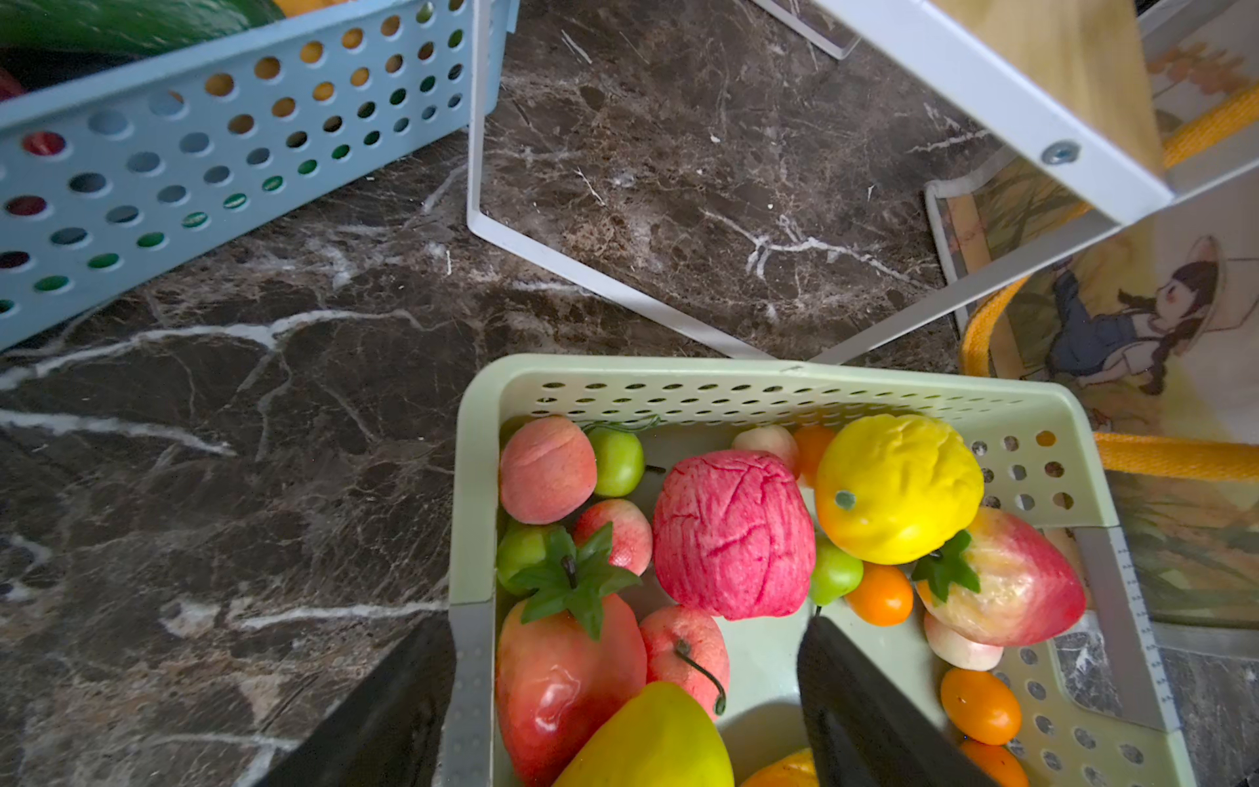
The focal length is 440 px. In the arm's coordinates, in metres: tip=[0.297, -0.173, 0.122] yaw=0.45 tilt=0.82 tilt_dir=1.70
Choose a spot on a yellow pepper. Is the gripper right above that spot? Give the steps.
Yellow pepper: at (898, 471)
Where the gripper would land: (560, 609)
Offset right in the image: about 0.115 m
Offset up in the image: about 0.042 m
Image right, in the arm's axes = (cos(yaw), sin(yaw)) = (cos(0.45), sin(0.45)) = (0.900, 0.435)
Image up, in the arm's axes = (-sin(yaw), cos(yaw)) = (-0.435, 0.900)
Move = offset right * image right + offset up * image up = 0.115 * (0.900, 0.435) + 0.042 * (-0.435, 0.900) = (0.085, 0.088) m
Target = tip + move = (0.297, -0.173) + (0.085, 0.088) = (0.382, -0.085) m
Length of the move = sqrt(0.085^2 + 0.088^2) = 0.122 m
Lined up (within 0.02 m)? 0.122 >= 0.02, so no
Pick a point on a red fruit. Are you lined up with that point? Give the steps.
Red fruit: at (566, 679)
Where the gripper would land: (560, 609)
Offset right in the image: about 0.003 m
Offset up in the image: about -0.021 m
Image right, in the arm's axes = (cos(yaw), sin(yaw)) = (cos(0.45), sin(0.45)) = (0.900, 0.435)
Image up, in the arm's axes = (-sin(yaw), cos(yaw)) = (-0.435, 0.900)
Move = offset right * image right + offset up * image up = 0.003 * (0.900, 0.435) + (-0.021) * (-0.435, 0.900) = (0.012, -0.018) m
Target = tip + move = (0.297, -0.173) + (0.012, -0.018) = (0.309, -0.191) m
Length of the move = sqrt(0.012^2 + (-0.018)^2) = 0.022 m
Lined up (within 0.02 m)? 0.022 >= 0.02, so no
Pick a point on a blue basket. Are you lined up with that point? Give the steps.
Blue basket: at (203, 138)
Where the gripper would land: (560, 609)
Offset right in the image: about -0.126 m
Offset up in the image: about 0.140 m
Image right, in the arm's axes = (cos(yaw), sin(yaw)) = (cos(0.45), sin(0.45)) = (0.900, 0.435)
Image up, in the arm's axes = (-sin(yaw), cos(yaw)) = (-0.435, 0.900)
Move = offset right * image right + offset up * image up = -0.126 * (0.900, 0.435) + 0.140 * (-0.435, 0.900) = (-0.174, 0.071) m
Target = tip + move = (0.297, -0.173) + (-0.174, 0.071) = (0.123, -0.102) m
Length of the move = sqrt((-0.174)^2 + 0.071^2) = 0.188 m
Lined up (within 0.02 m)? 0.188 >= 0.02, so no
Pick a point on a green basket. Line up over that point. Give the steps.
Green basket: at (688, 400)
Where the gripper would land: (560, 609)
Offset right in the image: about 0.051 m
Offset up in the image: about 0.073 m
Image right, in the arm's axes = (cos(yaw), sin(yaw)) = (cos(0.45), sin(0.45)) = (0.900, 0.435)
Image up, in the arm's axes = (-sin(yaw), cos(yaw)) = (-0.435, 0.900)
Move = offset right * image right + offset up * image up = 0.051 * (0.900, 0.435) + 0.073 * (-0.435, 0.900) = (0.014, 0.088) m
Target = tip + move = (0.297, -0.173) + (0.014, 0.088) = (0.311, -0.085) m
Length of the move = sqrt(0.014^2 + 0.088^2) = 0.089 m
Lined up before the move (within 0.02 m)? 0.089 >= 0.02, so no
